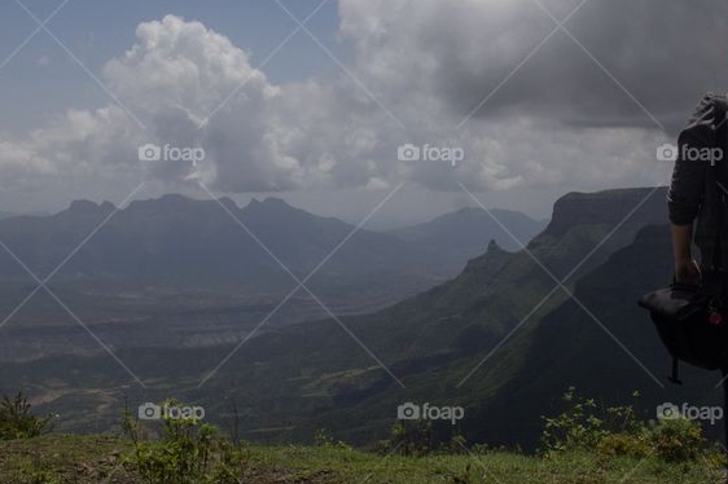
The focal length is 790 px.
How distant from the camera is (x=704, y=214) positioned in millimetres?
5462

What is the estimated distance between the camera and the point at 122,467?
32.7 ft

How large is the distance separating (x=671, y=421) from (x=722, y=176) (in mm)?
4769

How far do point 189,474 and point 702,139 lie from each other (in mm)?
5688

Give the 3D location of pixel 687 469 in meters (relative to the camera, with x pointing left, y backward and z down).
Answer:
(-3.55, -8.71, 2.48)

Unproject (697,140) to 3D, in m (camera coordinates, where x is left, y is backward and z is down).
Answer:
(-2.35, -5.40, -0.71)

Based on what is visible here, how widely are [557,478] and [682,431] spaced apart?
186 cm

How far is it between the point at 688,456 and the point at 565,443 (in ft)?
7.30

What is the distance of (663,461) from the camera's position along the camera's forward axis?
9051 millimetres

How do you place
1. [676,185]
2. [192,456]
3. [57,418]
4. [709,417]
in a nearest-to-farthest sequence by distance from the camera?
[676,185] < [192,456] < [709,417] < [57,418]

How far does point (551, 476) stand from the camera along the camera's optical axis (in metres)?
8.42

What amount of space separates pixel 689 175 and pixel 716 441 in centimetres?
534

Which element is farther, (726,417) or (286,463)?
(286,463)

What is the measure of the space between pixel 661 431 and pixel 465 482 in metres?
3.05

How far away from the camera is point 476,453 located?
10.8 meters

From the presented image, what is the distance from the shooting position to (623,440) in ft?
31.8

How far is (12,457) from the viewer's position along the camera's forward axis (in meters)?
11.2

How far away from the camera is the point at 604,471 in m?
8.70

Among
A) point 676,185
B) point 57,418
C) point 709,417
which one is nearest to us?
point 676,185

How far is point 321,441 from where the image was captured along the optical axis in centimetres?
1296

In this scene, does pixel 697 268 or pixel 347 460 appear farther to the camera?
pixel 347 460

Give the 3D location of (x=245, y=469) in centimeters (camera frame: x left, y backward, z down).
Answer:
(137, -956, 263)
